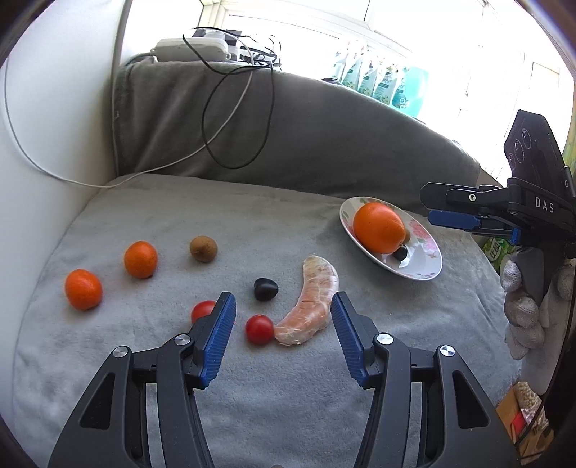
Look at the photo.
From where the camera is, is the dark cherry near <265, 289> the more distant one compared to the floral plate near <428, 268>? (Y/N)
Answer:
N
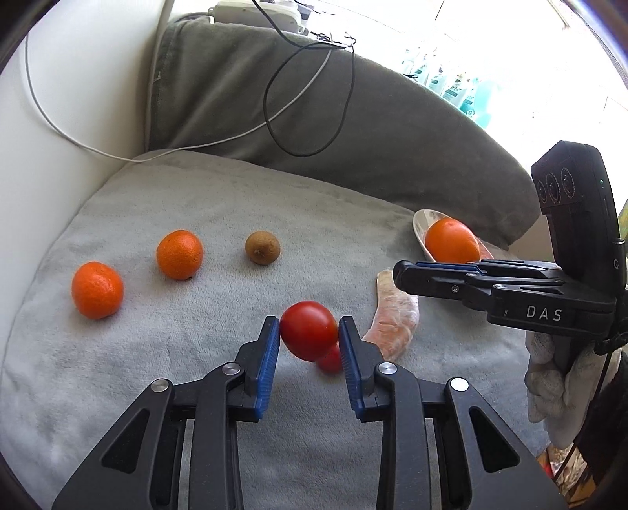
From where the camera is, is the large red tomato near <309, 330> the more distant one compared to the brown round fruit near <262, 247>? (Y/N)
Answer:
N
